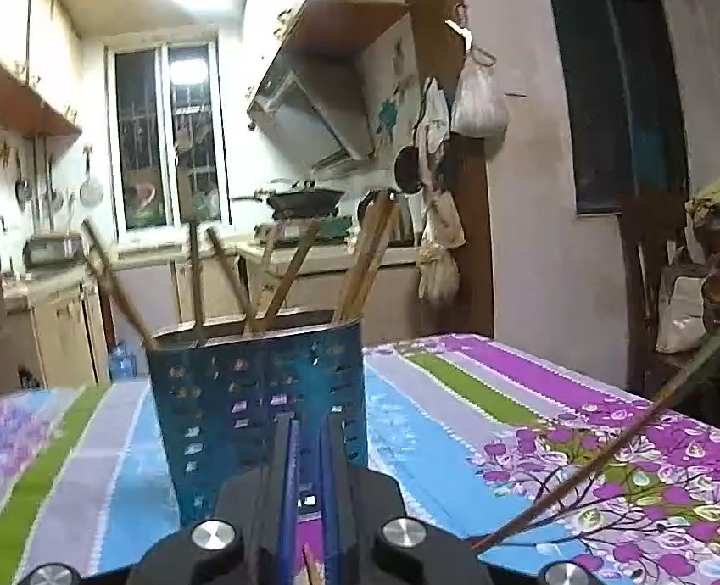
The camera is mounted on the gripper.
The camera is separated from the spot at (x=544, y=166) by 1.527m.
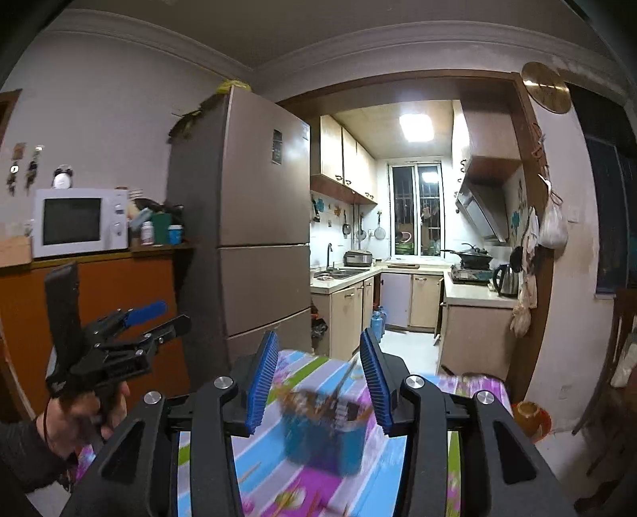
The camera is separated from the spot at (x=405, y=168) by 3.240m.
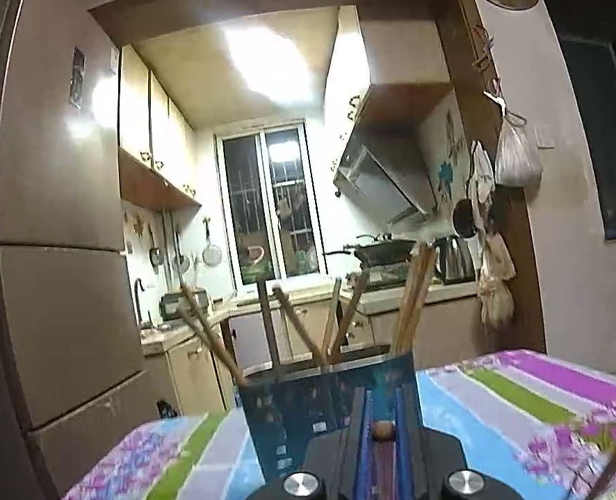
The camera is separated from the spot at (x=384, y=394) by 0.318m.
